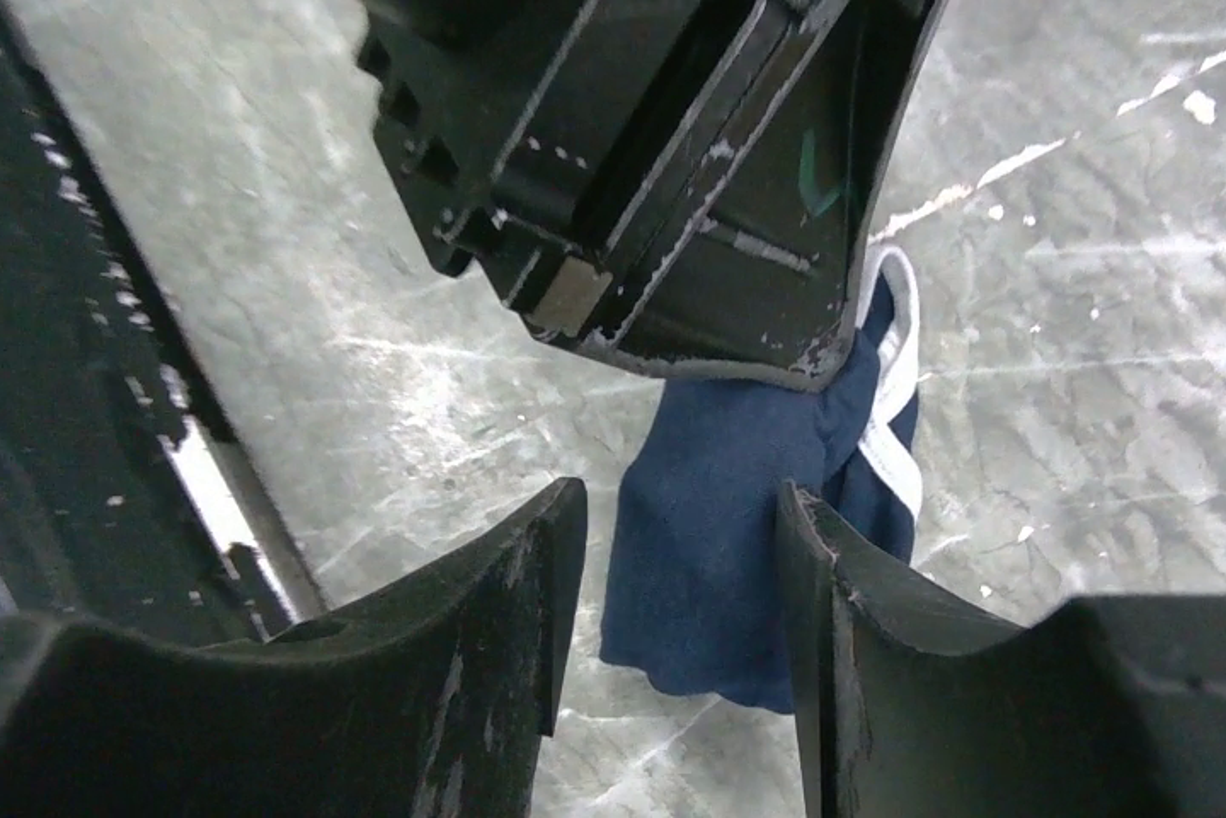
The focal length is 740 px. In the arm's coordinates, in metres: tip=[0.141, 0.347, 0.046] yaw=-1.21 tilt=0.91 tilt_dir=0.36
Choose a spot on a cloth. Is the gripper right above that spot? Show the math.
Cloth: pixel (744, 435)
Where the gripper would land: (685, 493)
Error right in the picture ≈ 0.013 m
Error up in the picture ≈ 0.013 m
Picture right, in the arm's axes = (cos(yaw), sin(yaw)) = (cos(-1.21), sin(-1.21)) = (0.353, -0.936)
Picture up, in the arm's axes = (-sin(yaw), cos(yaw)) = (0.936, 0.353)
Move = error right · picture right + error up · picture up = 0.013 · (0.353, -0.936) + 0.013 · (0.936, 0.353) = (0.017, -0.008) m
New position = tip + move = (0.141, 0.347) + (0.017, -0.008) = (0.158, 0.339) m
Length of the move = √(0.017² + (-0.008)²) = 0.019 m
Lined up (within 0.02 m)? 0.019 < 0.02, so yes
